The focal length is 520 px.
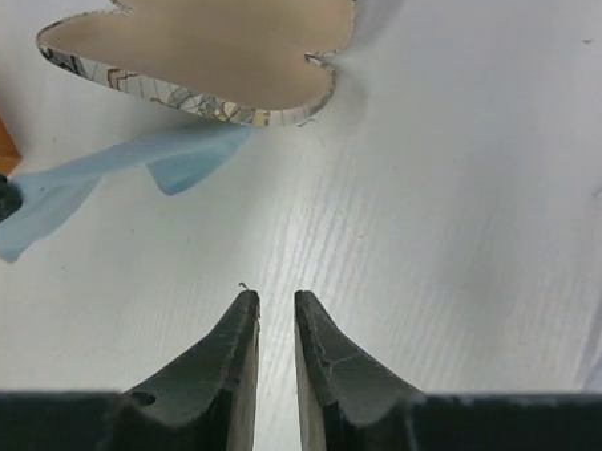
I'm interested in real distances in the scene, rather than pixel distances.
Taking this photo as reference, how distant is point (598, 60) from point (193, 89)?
16.9 cm

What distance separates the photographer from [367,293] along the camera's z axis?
25.0 centimetres

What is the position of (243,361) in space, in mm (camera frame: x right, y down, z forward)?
(-10, 25, 93)

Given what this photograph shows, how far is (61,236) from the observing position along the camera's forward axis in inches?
12.49

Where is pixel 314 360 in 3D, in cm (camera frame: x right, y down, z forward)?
(0.2, 2.4, 9.3)

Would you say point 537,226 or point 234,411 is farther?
point 537,226

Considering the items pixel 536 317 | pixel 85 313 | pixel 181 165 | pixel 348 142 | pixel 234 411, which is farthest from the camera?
pixel 85 313

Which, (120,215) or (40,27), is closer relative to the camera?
(120,215)

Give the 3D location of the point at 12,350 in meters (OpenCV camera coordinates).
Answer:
(-0.191, 0.083, 0.332)

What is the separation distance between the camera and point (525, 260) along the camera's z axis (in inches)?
8.89

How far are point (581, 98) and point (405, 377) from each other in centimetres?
14.3

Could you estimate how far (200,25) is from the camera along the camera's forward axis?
0.915 ft

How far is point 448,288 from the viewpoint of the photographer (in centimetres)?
23.7

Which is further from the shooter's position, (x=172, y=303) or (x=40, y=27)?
(x=40, y=27)

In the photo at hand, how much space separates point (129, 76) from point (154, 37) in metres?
0.051

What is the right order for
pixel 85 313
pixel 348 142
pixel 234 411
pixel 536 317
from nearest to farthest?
1. pixel 234 411
2. pixel 536 317
3. pixel 348 142
4. pixel 85 313

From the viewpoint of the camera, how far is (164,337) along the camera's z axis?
29.1 centimetres

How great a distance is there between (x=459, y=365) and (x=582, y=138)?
111 millimetres

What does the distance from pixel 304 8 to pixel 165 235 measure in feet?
0.461

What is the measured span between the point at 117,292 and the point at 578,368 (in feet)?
0.791

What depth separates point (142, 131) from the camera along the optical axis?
29.6 centimetres

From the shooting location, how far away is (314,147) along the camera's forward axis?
260 mm

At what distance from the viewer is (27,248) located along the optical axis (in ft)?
1.071
